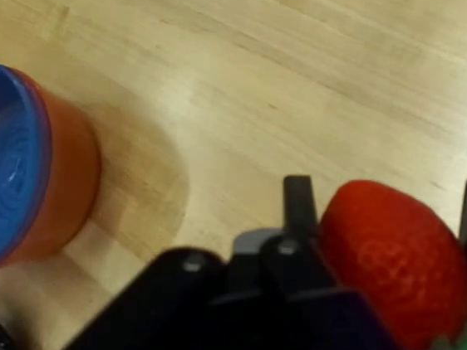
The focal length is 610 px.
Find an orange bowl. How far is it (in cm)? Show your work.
Location: (71, 178)
Endpoints: (35, 260), (64, 99)
Apparent size = √((64 - 35)² + (260 - 99)²) = 164 px
Physical size ≈ 9.3 cm
Distance from the camera = focal length · physical size / apparent size = 610 · 9.3 / 164 = 34.6 cm
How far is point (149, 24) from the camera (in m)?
0.37
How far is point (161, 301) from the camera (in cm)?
10.4
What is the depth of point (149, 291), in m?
0.11
